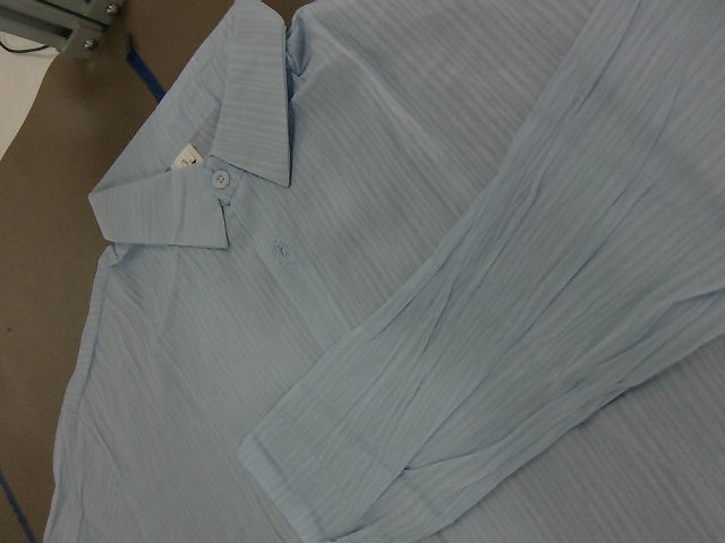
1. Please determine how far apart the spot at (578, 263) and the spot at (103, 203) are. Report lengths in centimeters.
34.5 centimeters
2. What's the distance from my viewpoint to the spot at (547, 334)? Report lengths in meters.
0.273 meters
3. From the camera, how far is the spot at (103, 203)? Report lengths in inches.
16.0 inches
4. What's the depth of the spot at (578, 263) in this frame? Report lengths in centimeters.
26.5 centimeters
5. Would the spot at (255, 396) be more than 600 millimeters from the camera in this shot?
nope
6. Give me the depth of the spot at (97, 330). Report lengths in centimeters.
42.9 centimeters
